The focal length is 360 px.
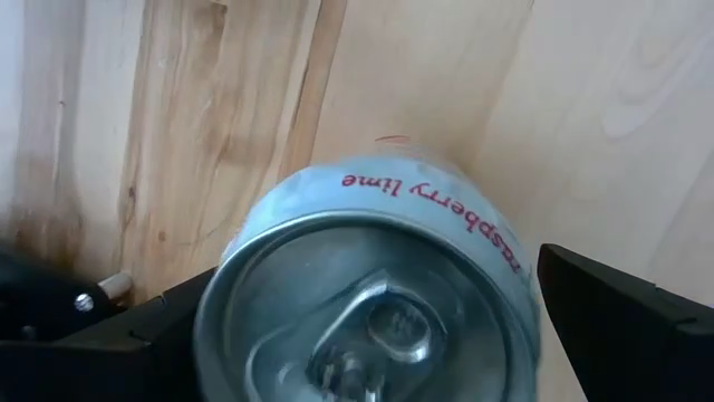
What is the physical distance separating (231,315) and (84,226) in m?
0.197

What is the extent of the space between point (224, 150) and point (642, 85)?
192mm

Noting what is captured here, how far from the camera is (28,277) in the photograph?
19.7 centimetres

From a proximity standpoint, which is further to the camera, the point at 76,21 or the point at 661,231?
the point at 76,21

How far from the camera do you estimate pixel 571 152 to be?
0.159 meters

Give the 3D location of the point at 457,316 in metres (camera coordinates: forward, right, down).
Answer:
(0.070, 0.019, 0.022)

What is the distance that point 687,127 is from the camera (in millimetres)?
149

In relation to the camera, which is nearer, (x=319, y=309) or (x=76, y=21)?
(x=319, y=309)

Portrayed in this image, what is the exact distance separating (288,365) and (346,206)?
0.037 metres

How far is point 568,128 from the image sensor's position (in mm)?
157

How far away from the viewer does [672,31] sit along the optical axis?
0.470 ft

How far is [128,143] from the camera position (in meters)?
0.195

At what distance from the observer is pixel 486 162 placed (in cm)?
16.6

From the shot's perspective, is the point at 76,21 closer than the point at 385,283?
No

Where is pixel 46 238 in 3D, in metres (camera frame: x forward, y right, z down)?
(0.219, -0.192, 0.021)

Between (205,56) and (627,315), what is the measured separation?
7.59 inches

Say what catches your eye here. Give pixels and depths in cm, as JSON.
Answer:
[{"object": "raspberry-lime can", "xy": [374, 292], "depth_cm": 6.8}]

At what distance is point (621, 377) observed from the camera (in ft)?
0.243
